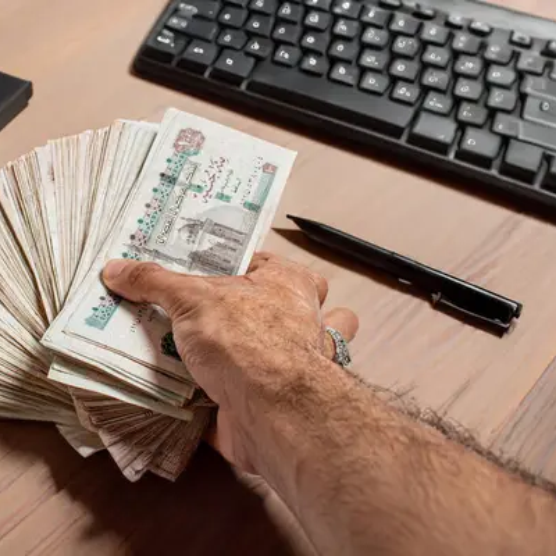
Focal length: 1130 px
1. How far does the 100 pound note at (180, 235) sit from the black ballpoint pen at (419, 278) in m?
0.130 m
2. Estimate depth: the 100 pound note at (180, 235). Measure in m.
0.597 m
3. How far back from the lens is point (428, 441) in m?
0.509 m
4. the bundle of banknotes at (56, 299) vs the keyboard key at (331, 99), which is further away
the keyboard key
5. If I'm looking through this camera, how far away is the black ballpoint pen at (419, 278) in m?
0.606 m
